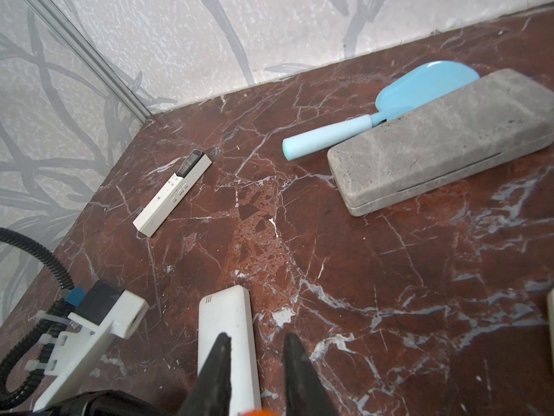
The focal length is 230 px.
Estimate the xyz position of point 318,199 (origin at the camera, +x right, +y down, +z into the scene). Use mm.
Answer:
(44, -9, 267)

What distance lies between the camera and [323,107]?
346 millimetres

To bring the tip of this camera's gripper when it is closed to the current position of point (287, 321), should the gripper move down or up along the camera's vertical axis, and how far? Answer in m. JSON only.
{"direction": "down", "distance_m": 0.044}

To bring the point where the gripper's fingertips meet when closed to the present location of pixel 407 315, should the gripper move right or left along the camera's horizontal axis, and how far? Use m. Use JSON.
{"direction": "right", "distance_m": 0.106}

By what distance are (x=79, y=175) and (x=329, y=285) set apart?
67.7cm

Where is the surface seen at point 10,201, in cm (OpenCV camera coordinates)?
(-58.2, -1.3, 45.3)

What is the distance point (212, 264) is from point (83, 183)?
53.8 cm

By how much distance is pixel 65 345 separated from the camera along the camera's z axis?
0.562 feet

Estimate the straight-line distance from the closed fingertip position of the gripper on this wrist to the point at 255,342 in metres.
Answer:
0.135

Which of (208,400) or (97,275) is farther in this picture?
(97,275)

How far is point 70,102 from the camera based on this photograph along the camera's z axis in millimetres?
537

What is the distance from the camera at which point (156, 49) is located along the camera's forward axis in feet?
1.670

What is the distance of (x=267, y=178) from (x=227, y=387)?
0.850 feet

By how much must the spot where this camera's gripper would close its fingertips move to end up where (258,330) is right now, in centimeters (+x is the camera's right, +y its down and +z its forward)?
(-0.7, 5.5, 12.3)

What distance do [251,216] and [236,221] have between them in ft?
0.074

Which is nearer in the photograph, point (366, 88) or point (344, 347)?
point (344, 347)

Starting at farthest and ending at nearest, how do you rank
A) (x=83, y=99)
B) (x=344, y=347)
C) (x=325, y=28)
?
(x=83, y=99) → (x=325, y=28) → (x=344, y=347)

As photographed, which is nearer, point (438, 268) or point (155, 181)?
point (438, 268)

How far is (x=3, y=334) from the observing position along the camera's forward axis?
38.0cm

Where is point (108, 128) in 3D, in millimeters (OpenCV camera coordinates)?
(-476, -209, 614)

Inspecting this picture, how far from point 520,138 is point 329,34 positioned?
1.045 feet

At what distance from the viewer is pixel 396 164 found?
21.2cm

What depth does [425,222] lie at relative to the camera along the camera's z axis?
8.41 inches

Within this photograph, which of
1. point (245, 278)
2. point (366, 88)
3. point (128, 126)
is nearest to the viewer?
point (245, 278)

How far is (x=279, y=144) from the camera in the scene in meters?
0.344

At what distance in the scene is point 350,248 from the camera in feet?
0.739

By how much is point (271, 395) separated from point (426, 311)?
0.132 meters
